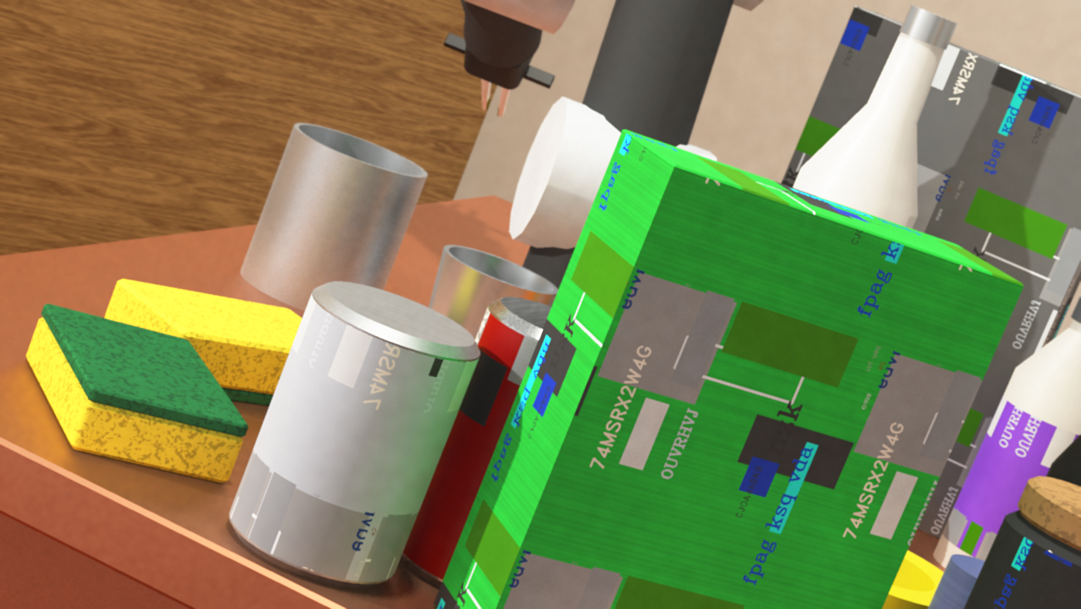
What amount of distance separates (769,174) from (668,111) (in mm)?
3112

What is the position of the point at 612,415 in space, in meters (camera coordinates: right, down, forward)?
(0.028, 0.043, 0.879)

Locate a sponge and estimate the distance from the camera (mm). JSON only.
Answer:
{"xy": [135, 395], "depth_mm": 967}

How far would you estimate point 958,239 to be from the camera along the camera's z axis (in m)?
1.40

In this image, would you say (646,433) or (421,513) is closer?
(646,433)

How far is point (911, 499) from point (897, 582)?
1.014ft

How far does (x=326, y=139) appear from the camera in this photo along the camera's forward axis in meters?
1.41

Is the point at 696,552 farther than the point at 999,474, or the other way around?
the point at 999,474

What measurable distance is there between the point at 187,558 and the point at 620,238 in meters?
0.22

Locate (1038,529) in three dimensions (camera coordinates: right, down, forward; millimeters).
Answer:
(205, 93, 928)

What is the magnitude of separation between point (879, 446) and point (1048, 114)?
51.9 centimetres

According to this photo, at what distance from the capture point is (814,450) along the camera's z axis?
0.91 m

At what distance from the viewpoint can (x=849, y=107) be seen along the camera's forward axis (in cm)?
142.2

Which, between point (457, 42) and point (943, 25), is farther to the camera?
point (457, 42)

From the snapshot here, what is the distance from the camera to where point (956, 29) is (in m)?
4.18

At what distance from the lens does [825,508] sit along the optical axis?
923 mm

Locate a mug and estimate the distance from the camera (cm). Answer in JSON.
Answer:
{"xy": [331, 216], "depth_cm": 134.5}

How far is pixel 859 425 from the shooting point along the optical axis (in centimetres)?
91.6

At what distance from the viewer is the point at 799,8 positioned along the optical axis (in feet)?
14.50
